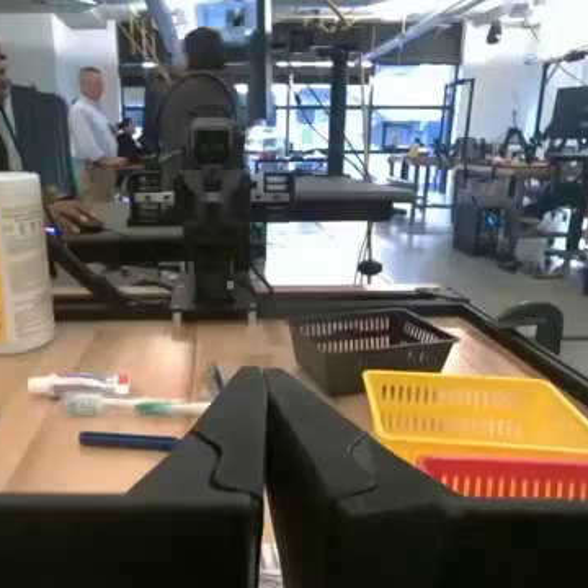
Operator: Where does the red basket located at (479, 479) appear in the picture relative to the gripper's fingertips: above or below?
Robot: In the picture, the red basket located at (479, 479) is below the gripper's fingertips.
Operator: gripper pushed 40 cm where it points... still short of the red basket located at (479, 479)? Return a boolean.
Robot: false
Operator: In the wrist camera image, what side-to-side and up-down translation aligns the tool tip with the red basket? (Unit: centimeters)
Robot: Lining the jaws up with the red basket requires a translation of 15.2 cm to the right and 16.7 cm down.
